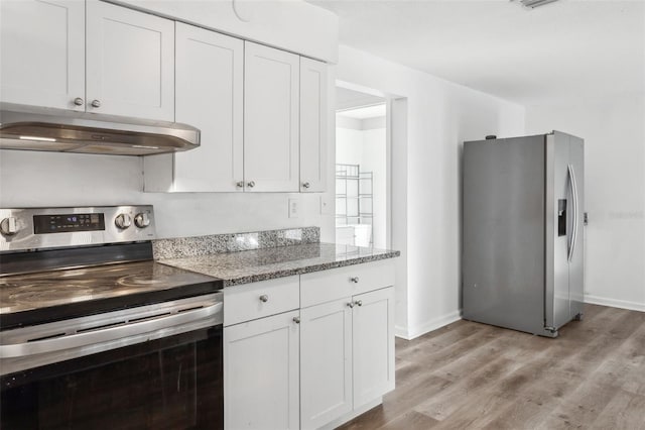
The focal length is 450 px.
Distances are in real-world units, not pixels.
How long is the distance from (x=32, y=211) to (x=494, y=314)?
12.6 feet

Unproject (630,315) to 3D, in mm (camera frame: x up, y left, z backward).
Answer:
(-1045, -3207, -4703)

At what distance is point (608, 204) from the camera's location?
200 inches

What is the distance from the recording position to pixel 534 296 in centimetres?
401

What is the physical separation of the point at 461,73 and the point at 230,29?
2546mm

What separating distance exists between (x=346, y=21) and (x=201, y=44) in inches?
45.1

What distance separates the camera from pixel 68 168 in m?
2.01

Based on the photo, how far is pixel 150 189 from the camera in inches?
87.1

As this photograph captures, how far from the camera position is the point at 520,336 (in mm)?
3979

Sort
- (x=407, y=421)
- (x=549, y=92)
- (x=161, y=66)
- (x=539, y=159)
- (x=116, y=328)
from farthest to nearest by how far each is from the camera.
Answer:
(x=549, y=92) > (x=539, y=159) > (x=407, y=421) > (x=161, y=66) > (x=116, y=328)

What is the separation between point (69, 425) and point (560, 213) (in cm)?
400

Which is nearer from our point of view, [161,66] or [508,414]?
[161,66]

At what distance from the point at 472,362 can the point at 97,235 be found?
8.83 ft

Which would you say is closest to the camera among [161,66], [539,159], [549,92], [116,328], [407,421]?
[116,328]

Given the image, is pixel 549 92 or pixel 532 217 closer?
pixel 532 217

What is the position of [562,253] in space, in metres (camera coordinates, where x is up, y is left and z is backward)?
(-0.35, -2.17, -4.07)

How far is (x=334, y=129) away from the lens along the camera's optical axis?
119 inches

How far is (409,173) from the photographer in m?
3.91

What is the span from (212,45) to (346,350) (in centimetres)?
167

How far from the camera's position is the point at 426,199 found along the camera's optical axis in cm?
412

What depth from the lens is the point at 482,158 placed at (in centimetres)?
433

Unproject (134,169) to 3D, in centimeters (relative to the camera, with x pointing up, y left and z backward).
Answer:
(22, 92, -221)

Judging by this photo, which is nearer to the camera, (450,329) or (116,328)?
(116,328)
